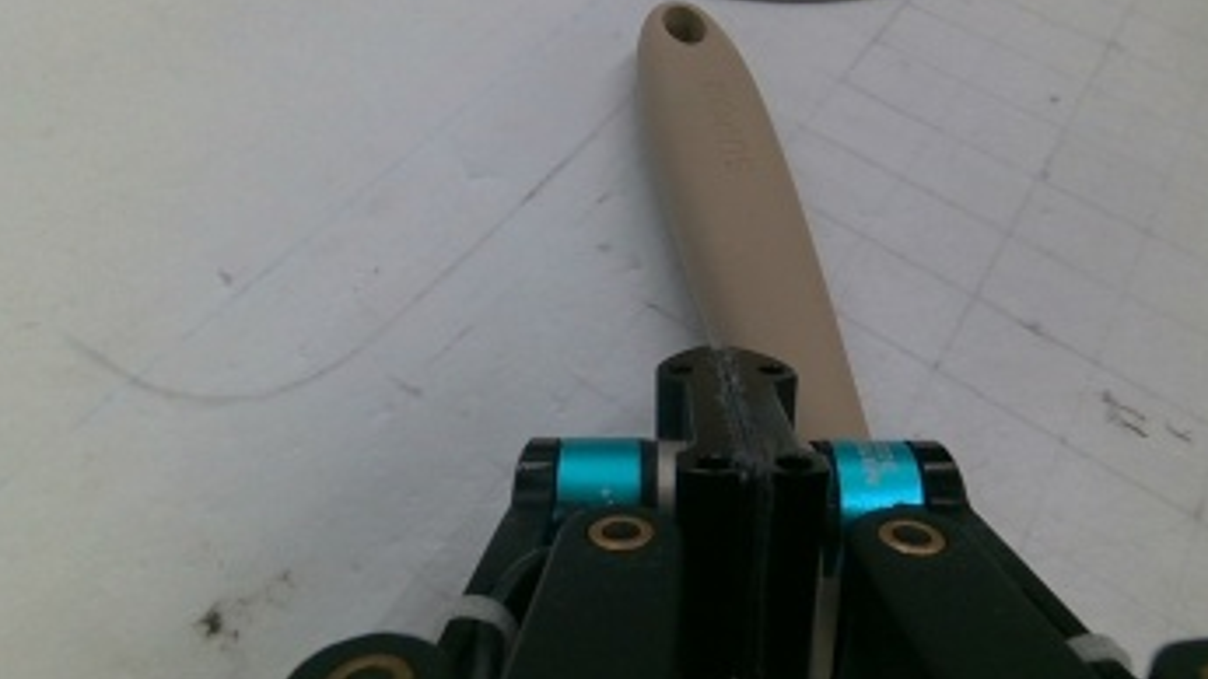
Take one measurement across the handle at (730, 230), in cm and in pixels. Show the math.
Real size ≈ 2.0 cm
Endpoints: (678, 248), (801, 207)
Size in the image = √((801 − 678)² + (248 − 207)²) = 130 px
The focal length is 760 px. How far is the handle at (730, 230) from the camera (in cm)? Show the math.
Distance = focal length × real size / size in the image = 760 × 2.0 / 130 = 11.7 cm
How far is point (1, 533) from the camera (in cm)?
10.5
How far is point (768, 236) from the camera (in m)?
0.113
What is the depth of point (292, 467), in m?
0.114
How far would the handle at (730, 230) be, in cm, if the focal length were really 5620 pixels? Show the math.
Distance = focal length × real size / size in the image = 5620 × 2.0 / 130 = 86.5 cm
